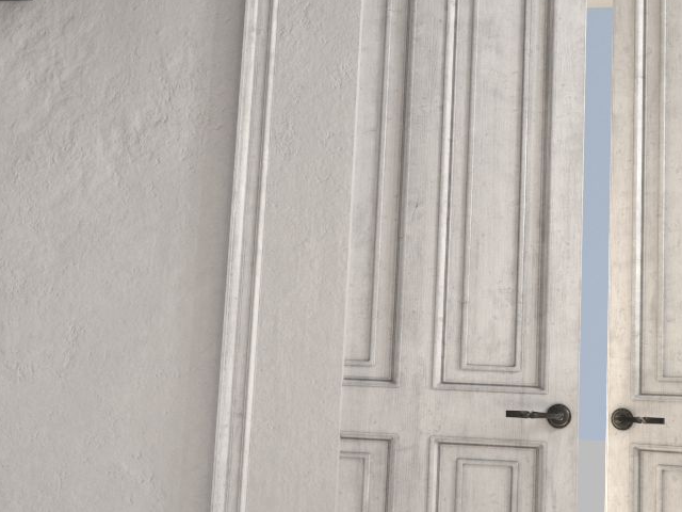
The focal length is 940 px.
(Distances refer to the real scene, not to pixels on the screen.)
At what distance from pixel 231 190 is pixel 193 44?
0.57 m

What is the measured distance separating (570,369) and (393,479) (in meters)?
0.69

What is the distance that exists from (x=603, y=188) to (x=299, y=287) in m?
40.6

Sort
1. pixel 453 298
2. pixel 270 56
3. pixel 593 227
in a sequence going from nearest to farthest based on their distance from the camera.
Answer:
pixel 453 298, pixel 270 56, pixel 593 227

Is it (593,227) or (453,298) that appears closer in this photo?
(453,298)

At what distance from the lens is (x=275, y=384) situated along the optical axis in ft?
10.6

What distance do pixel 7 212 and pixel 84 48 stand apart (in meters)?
0.67

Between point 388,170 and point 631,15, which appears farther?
point 631,15

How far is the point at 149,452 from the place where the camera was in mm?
3274

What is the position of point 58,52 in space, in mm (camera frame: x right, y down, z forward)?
(-1052, -756, 3602)

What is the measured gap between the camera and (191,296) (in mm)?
3339

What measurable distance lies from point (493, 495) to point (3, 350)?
5.94 ft

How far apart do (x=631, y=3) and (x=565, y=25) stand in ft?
1.67

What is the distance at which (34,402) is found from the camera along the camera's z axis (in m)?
3.39

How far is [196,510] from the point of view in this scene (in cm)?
321

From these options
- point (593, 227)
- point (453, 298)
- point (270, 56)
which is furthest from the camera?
point (593, 227)

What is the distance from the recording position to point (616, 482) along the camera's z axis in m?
3.33

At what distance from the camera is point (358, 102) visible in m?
3.37

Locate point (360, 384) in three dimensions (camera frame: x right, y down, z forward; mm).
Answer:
(67, 434, 3179)

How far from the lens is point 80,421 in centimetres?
335

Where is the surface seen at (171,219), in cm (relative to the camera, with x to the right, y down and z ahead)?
(-60, -13, 340)

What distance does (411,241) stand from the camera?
3.23 m
